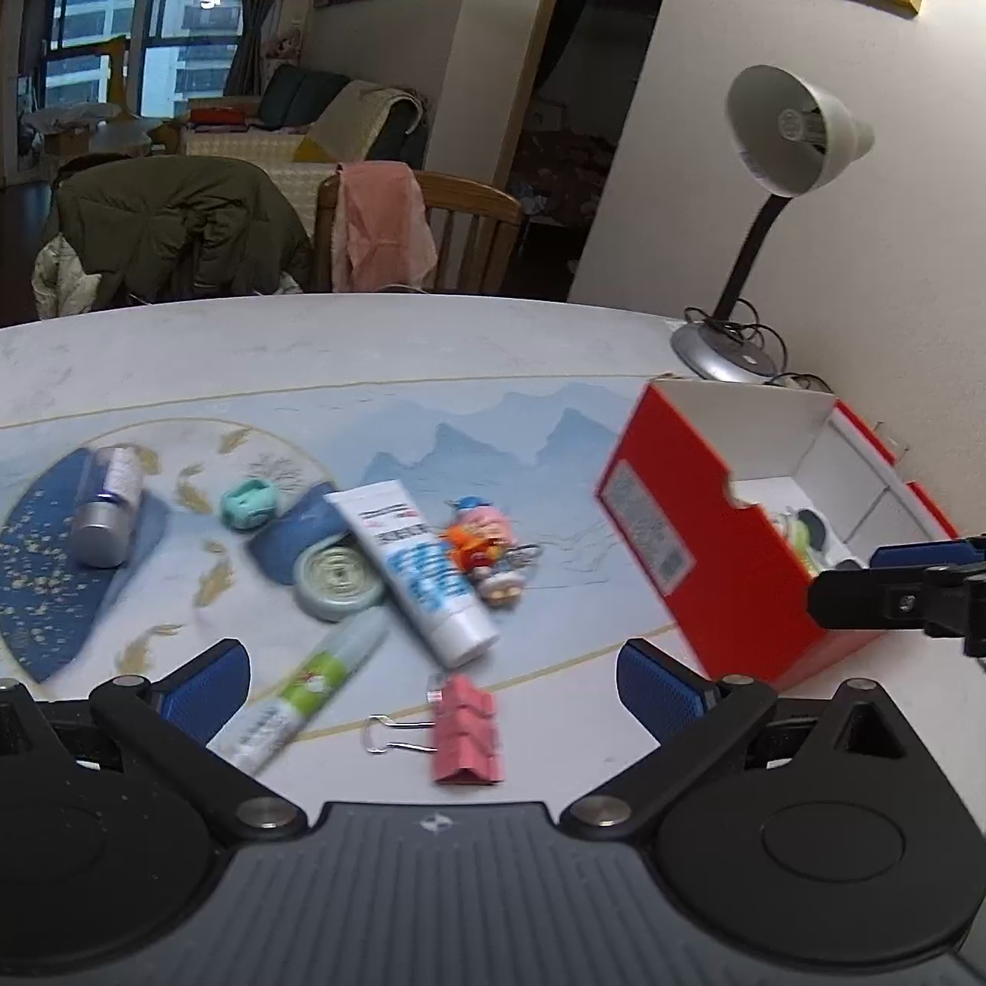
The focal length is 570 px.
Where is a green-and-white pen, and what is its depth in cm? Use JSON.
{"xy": [311, 687], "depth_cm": 26.3}
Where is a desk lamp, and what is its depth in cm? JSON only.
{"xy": [721, 358], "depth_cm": 64.4}
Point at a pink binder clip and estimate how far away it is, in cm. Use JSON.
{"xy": [465, 731], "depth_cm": 25.5}
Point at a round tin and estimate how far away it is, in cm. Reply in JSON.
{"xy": [338, 578], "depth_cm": 31.8}
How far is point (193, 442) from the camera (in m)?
0.39
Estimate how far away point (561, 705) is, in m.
0.30
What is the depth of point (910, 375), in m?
0.60
